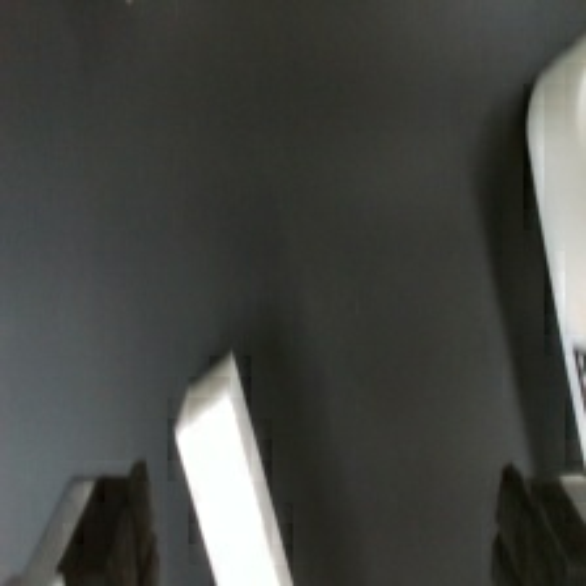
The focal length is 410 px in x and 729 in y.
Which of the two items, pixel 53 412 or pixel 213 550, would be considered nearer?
pixel 213 550

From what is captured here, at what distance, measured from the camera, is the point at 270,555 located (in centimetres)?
14.8

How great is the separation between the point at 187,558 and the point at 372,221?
113 mm

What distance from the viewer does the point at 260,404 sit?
0.176m

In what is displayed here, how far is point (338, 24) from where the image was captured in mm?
168

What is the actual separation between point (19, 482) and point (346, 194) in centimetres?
14.8

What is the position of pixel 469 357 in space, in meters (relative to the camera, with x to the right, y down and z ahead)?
(0.077, 0.017, 0.184)

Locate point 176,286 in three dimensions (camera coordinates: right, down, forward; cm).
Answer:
(-4.9, 0.0, 16.9)

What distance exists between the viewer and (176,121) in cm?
16.4

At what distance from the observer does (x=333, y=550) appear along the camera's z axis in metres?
0.184

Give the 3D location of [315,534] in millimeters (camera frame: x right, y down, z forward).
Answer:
(8, 61, 183)

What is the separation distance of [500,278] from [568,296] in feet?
0.086

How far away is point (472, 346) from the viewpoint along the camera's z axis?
184 millimetres

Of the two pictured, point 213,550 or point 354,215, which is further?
point 354,215

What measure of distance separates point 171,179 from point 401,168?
0.312 ft

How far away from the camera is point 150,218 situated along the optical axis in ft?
0.544

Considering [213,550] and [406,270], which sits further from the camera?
[406,270]

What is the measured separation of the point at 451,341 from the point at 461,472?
3.5 centimetres

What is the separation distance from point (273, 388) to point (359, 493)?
0.155 feet

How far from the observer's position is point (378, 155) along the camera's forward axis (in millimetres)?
174

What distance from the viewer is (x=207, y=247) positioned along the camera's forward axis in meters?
0.169
